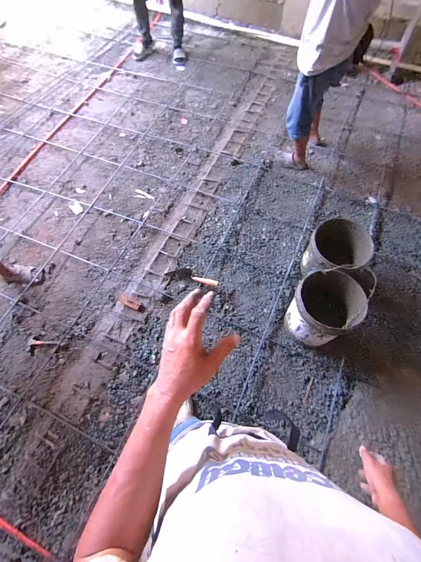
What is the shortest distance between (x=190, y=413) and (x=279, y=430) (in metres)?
0.44

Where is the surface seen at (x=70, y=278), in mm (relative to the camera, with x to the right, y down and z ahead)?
(-879, -16, 1651)

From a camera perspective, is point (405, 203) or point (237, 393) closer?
point (237, 393)

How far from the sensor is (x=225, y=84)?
2306 millimetres

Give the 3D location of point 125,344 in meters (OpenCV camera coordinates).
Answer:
(-0.469, 0.350, 1.449)

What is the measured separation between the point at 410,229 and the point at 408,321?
0.62 m

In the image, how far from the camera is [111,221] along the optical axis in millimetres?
1812

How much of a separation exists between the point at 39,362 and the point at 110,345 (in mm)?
383

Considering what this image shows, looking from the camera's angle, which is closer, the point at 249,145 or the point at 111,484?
the point at 111,484

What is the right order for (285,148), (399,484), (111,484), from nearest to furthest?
(111,484) < (399,484) < (285,148)

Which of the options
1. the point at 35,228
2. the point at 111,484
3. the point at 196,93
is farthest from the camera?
the point at 196,93

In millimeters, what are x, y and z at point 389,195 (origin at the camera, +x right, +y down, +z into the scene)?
(1247, -599, 1841)

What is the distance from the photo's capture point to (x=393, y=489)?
0.55 m

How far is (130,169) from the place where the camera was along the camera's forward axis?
201.8cm

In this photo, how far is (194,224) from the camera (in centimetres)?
179.0

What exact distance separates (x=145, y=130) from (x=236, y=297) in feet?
5.36

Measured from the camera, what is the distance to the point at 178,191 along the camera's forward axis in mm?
1907

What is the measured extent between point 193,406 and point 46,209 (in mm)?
1641

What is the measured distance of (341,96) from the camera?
7.165 feet

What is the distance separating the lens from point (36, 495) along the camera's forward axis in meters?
1.17

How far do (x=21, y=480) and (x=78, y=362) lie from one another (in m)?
0.53

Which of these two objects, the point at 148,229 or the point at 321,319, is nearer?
the point at 321,319

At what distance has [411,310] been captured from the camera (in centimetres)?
154.0
